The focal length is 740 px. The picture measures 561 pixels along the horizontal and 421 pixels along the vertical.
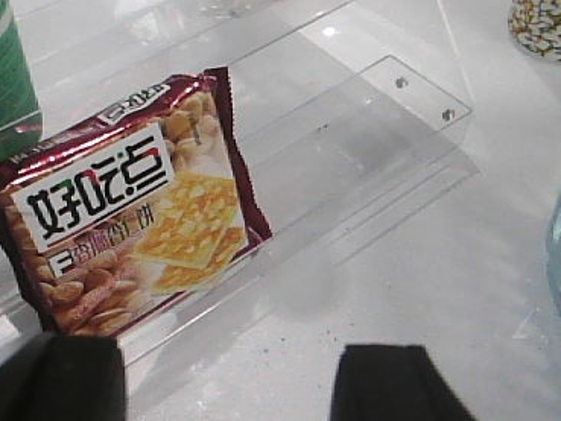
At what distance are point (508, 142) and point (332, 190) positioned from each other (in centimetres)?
13.5

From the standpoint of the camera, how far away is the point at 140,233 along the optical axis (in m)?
0.384

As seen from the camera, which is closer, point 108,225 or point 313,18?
point 108,225

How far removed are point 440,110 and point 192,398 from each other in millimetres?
287

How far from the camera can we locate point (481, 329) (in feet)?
1.448

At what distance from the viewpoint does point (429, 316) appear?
0.445m

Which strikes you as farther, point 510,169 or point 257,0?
point 510,169

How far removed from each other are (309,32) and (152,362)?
0.323 meters

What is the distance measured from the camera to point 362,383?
10.2 cm

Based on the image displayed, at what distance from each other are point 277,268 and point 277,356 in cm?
6.2

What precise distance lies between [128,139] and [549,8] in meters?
0.361

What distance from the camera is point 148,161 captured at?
372 millimetres

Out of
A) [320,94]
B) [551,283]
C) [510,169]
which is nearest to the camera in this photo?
[551,283]

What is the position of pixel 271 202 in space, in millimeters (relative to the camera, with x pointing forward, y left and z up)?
(498, 6, 5)

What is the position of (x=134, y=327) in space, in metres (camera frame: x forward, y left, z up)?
(0.412, 0.082, -0.065)

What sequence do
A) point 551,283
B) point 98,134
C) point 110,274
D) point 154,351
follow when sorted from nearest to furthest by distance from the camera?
point 98,134, point 110,274, point 154,351, point 551,283

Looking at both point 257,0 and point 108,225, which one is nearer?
point 108,225

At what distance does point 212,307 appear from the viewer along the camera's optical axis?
0.442 meters

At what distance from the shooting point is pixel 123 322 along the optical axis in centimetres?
40.5

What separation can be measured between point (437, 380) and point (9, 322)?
37.1 cm

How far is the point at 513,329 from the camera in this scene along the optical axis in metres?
0.442

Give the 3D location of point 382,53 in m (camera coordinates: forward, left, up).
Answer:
(0.604, -0.081, 0.125)

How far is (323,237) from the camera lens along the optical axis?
0.480 m
